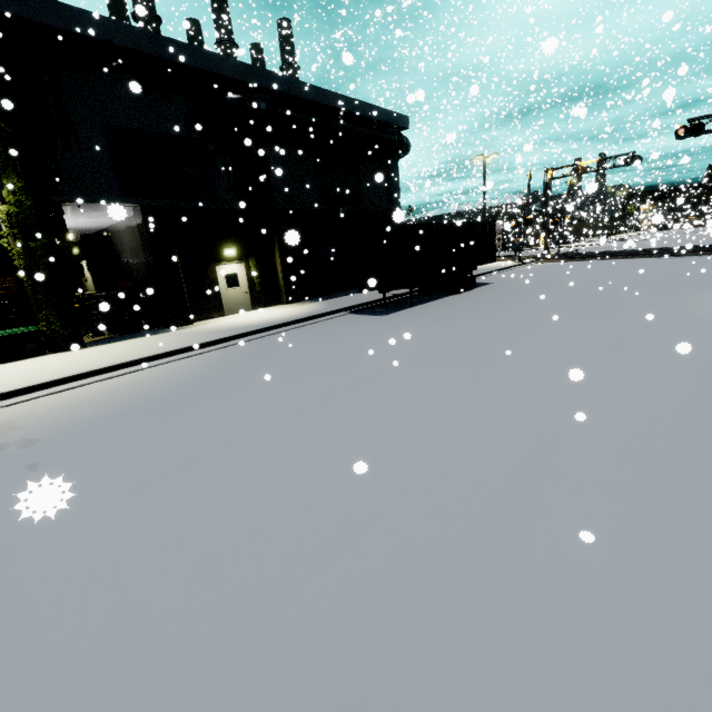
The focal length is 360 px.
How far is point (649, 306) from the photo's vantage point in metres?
11.8

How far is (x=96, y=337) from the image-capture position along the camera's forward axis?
15.2 m

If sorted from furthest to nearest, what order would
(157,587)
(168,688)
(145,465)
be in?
(145,465), (157,587), (168,688)

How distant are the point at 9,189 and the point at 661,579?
17050mm

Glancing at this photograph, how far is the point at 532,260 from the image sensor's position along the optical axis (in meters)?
33.5

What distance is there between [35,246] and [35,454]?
9.41m

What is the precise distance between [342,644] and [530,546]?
179cm

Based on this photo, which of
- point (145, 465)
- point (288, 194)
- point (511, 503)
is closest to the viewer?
point (511, 503)

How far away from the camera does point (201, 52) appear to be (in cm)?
1406

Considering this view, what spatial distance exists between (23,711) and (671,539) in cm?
502

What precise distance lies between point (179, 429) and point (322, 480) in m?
3.20

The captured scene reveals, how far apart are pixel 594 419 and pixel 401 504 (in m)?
3.32

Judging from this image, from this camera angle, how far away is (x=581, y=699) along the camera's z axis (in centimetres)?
211

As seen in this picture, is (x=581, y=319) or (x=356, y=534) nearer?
(x=356, y=534)

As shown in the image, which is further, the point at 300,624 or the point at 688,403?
the point at 688,403

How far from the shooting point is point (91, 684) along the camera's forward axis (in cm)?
243

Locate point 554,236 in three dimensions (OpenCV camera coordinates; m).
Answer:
(37.44, -22.55, 67.12)

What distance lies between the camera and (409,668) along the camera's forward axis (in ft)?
7.69

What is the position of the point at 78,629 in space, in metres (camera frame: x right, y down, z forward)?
(-2.20, 2.17, 2.82)

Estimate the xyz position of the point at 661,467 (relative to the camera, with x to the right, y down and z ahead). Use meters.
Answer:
(3.44, 1.26, 4.02)

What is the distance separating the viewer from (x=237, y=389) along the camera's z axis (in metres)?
7.84

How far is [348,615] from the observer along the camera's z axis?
273 cm

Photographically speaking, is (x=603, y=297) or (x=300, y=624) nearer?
(x=300, y=624)
